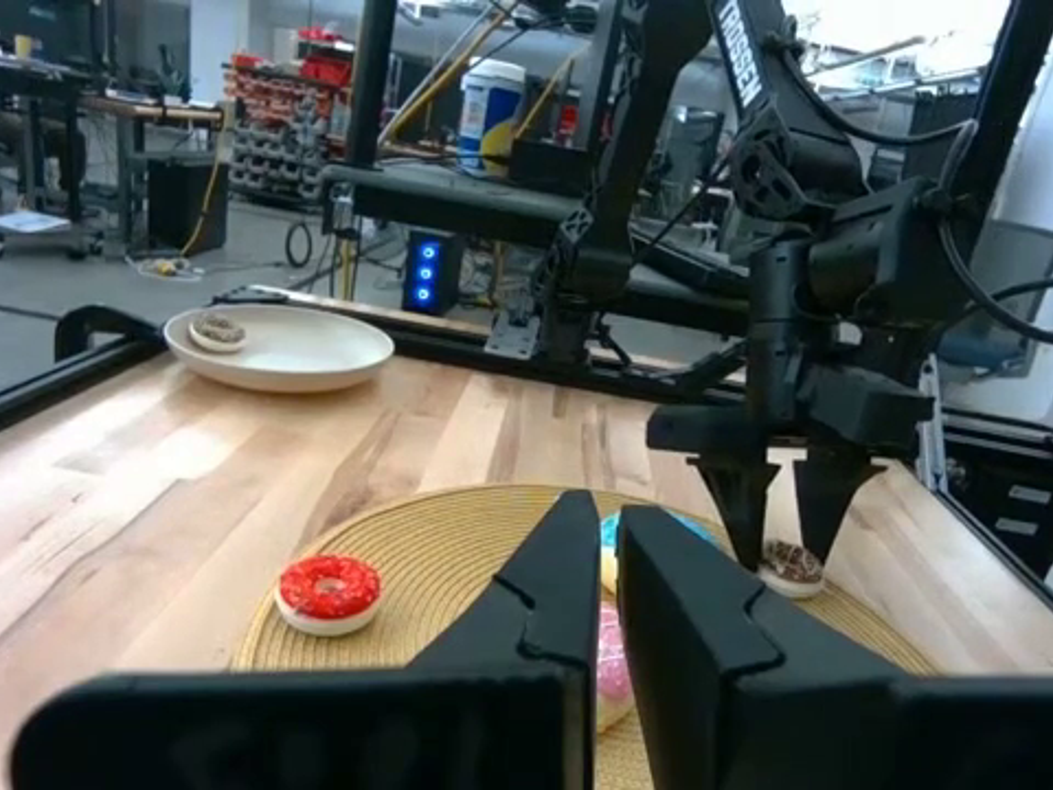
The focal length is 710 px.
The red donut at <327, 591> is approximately 5 centimeters in width.
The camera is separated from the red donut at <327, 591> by 33 centimeters.
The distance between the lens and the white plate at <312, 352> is 68 centimeters.
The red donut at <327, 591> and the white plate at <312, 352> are 39 centimeters apart.
